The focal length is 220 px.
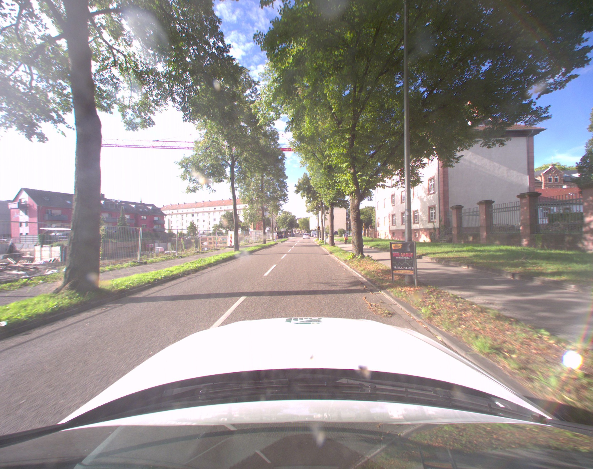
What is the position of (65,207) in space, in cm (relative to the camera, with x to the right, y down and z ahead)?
(-5899, -642, 5565)

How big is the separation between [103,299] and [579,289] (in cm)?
1111

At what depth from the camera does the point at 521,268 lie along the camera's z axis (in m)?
6.90

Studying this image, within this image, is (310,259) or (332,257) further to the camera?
(332,257)

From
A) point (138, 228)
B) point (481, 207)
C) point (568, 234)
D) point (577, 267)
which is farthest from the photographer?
point (481, 207)

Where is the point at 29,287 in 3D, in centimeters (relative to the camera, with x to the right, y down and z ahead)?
(-800, 158, 654)

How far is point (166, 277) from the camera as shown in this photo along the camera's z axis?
8121 millimetres

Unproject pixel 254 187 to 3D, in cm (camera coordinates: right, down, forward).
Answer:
(-592, -577, 2846)

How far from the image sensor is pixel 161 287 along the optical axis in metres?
7.03

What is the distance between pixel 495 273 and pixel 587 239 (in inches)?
400

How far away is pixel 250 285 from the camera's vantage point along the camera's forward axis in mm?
6695

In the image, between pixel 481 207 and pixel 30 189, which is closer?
pixel 481 207

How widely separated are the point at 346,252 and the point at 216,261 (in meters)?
9.26

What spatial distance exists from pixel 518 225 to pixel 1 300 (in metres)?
25.2

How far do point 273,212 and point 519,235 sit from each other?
30699 mm

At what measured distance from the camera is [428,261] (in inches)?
416

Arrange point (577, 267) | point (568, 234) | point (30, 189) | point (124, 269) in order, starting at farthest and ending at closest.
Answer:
point (30, 189)
point (568, 234)
point (124, 269)
point (577, 267)

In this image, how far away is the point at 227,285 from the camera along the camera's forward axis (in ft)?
22.3

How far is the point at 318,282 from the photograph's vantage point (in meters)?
7.01

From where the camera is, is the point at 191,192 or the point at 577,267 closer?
the point at 577,267

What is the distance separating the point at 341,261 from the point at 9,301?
437 inches

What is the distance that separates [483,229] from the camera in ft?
61.1

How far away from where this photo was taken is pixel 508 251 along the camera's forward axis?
11.1 meters
